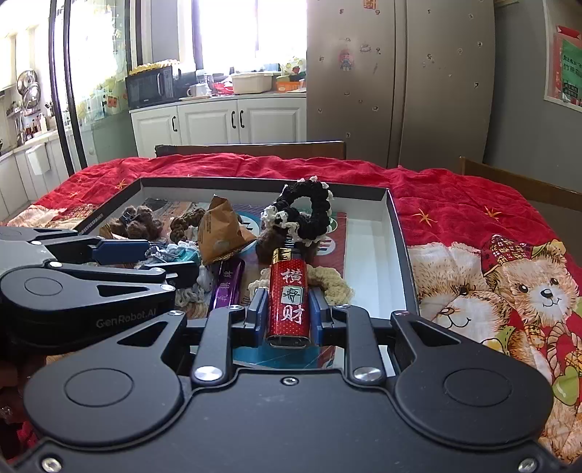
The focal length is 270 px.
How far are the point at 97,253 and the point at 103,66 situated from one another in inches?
86.46

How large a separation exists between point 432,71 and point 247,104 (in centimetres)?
108.0

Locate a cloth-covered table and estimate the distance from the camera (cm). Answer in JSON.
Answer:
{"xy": [454, 204], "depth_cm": 32.2}

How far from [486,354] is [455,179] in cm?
41.4

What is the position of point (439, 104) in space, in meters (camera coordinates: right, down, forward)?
(0.683, -0.569, 1.002)

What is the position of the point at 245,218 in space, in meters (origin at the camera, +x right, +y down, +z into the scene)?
(-0.047, -0.012, 0.289)

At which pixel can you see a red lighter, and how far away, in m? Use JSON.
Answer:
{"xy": [290, 296], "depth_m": 0.135}

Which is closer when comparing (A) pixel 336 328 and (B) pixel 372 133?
(A) pixel 336 328

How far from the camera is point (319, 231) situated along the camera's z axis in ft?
0.668

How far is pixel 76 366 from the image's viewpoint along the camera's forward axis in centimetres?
4.5

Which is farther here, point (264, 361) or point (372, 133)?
point (372, 133)

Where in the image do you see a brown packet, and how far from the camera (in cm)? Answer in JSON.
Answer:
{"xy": [221, 231], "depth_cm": 19.9}

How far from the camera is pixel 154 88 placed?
5.087 ft

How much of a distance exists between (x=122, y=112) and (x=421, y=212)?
2272mm

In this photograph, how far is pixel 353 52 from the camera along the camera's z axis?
96.9cm

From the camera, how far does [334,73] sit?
1.041 metres

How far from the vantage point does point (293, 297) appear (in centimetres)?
13.4

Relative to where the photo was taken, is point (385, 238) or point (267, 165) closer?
point (385, 238)

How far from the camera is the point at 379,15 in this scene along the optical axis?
2.775 ft

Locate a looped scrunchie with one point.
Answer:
(305, 207)

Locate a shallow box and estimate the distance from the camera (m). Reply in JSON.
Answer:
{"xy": [398, 233], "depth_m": 0.214}

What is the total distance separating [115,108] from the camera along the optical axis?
65.40 inches
